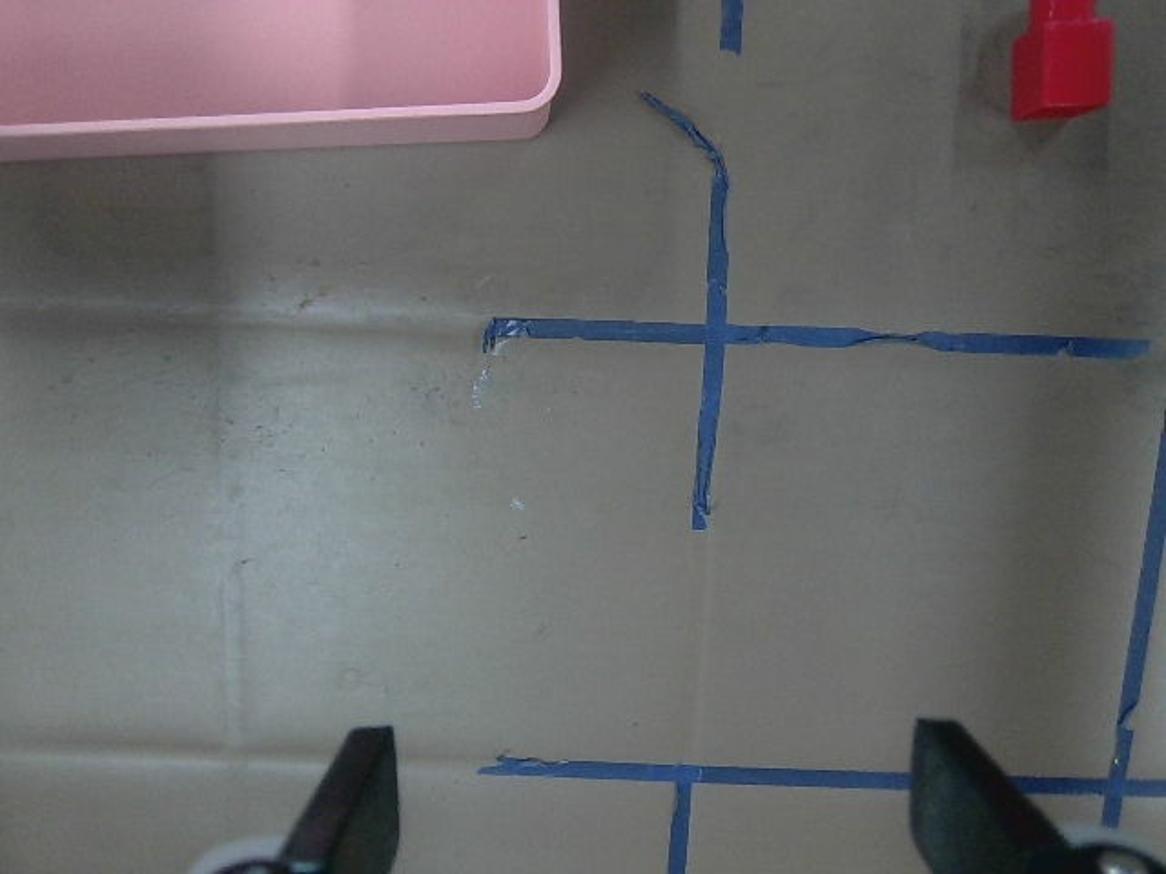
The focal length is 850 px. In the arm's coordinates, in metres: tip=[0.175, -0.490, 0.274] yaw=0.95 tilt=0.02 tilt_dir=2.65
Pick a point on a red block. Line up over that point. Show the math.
Red block: at (1063, 62)
Going straight down, the gripper lands at: (612, 497)
Offset right in the picture ≈ 0.203 m
Offset up in the picture ≈ 0.201 m
Picture right, in the arm's axes = (cos(yaw), sin(yaw)) = (cos(0.95), sin(0.95)) = (0.582, 0.813)
Picture up, in the arm's axes = (-sin(yaw), cos(yaw)) = (-0.813, 0.582)
Move = offset right × picture right + offset up × picture up = 0.203 × (0.582, 0.813) + 0.201 × (-0.813, 0.582) = (-0.045, 0.282) m
New position = tip + move = (0.175, -0.490) + (-0.045, 0.282) = (0.130, -0.208) m
Distance to move = √((-0.045)² + 0.282²) = 0.286 m
Already lined up (within 0.02 m)? 0.286 ≥ 0.02, so no
